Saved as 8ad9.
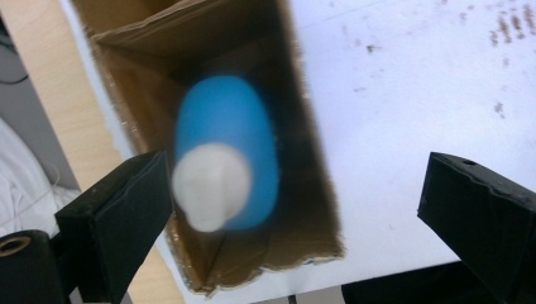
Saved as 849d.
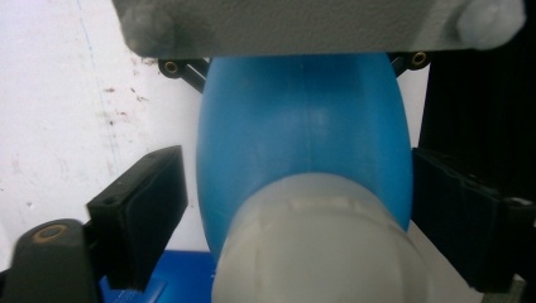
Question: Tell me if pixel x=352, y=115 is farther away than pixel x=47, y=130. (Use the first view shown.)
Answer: nope

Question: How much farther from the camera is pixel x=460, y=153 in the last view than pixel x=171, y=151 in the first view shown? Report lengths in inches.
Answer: 7.1 in

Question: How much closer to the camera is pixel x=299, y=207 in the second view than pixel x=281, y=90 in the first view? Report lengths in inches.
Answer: 9.1 in

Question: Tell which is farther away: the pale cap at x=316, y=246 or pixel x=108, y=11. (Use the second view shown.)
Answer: pixel x=108, y=11

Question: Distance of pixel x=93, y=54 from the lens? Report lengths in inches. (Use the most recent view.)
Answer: 9.8 in

